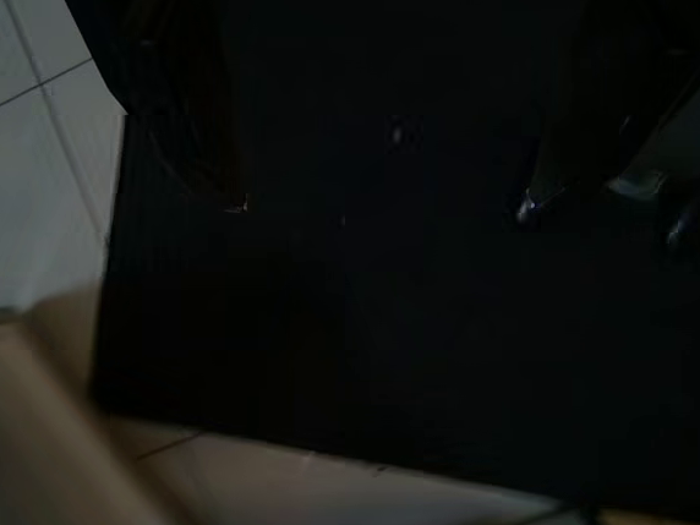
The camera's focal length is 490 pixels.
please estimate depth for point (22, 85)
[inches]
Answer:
~28.8 inches
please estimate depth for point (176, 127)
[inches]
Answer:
~3.0 inches
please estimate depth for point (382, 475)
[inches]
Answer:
~28.5 inches
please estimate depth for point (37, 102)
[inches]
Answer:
~28.8 inches
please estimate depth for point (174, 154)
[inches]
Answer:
~3.2 inches
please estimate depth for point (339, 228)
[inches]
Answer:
~26.8 inches
